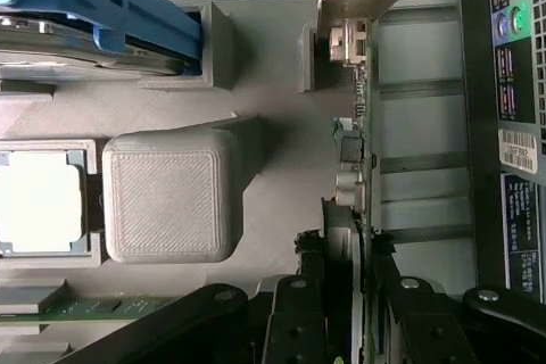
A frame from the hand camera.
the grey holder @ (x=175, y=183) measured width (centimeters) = 3.0
